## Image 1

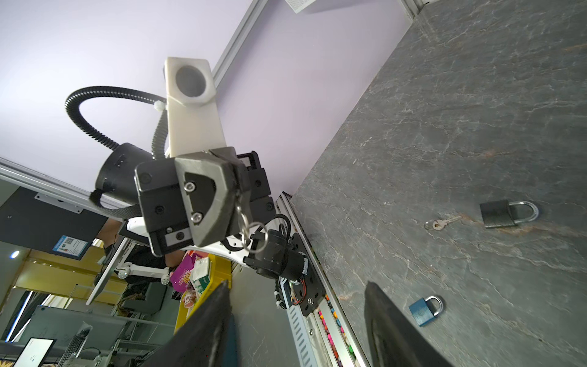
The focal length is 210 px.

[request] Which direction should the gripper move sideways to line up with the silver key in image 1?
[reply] Right.
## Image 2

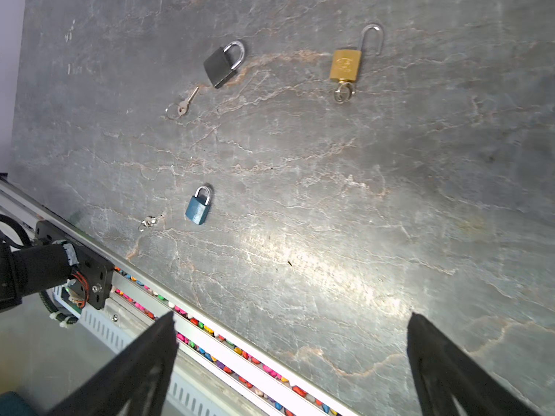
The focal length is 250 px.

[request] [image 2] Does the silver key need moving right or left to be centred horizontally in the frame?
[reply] Right.
